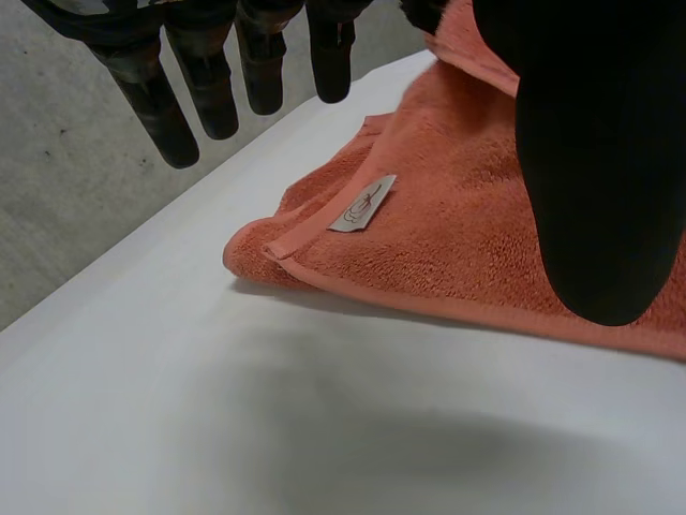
Camera-to-spot at (378, 430) range, in cm? 16.4 cm
The spot at (599, 401) vs the spot at (255, 462), which is nearer the lens? the spot at (599, 401)
Who's farther from the camera here, the spot at (376, 277) or the spot at (237, 480)? the spot at (376, 277)
Tell me how far into the scene the spot at (71, 194) sits, measured from the camera. Use cm. 59.9 cm
Checking: how far is the spot at (533, 372) from my camera right now, in cm? 16.0 cm
Find the real distance, not the image one, between the spot at (533, 372) and the spot at (237, 480). Use cm. 12.6 cm
Estimate, in the real 3D scene, the distance from the spot at (376, 277) to the spot at (255, 462). Use cm. 10.5 cm
The spot at (71, 194) to the spot at (599, 401), how far, in cm? 67.7 cm
